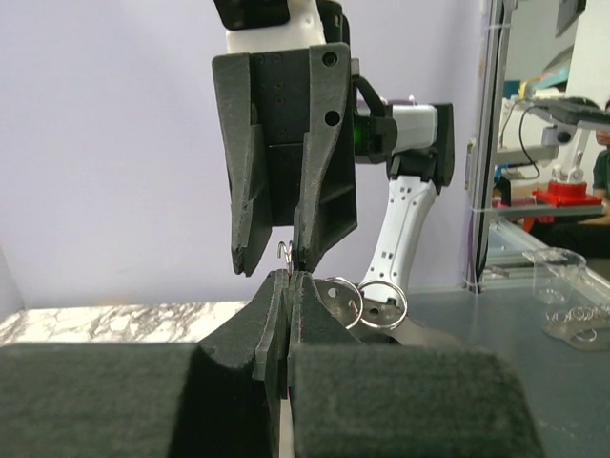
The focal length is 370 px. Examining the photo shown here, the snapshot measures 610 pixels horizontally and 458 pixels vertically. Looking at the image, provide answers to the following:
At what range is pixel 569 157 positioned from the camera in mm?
1242

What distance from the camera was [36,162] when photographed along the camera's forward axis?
76.2 centimetres

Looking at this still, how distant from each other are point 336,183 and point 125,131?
673 mm

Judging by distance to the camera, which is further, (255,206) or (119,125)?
(119,125)

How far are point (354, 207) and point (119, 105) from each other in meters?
0.677

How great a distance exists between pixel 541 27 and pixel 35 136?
12.109 feet

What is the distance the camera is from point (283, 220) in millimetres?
232

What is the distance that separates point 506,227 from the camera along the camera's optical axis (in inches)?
45.40

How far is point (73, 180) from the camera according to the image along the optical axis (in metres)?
0.775

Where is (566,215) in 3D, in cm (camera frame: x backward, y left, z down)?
(-125.0, -87.4, -6.3)

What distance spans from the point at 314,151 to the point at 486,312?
68.3cm

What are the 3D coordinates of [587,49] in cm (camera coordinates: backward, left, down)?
(-266.9, -201.7, -133.1)

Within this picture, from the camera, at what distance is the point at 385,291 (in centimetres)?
51.1

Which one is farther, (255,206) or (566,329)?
(566,329)

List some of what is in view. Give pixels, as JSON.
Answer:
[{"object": "keyring", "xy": [284, 252]}]

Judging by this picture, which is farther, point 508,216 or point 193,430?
point 508,216

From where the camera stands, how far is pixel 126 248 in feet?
2.713

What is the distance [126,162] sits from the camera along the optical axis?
29.91 inches
